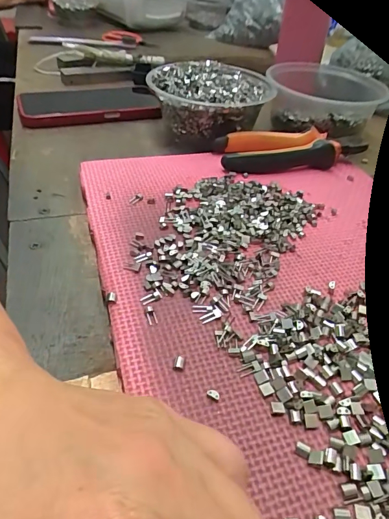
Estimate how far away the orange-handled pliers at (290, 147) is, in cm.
39.4
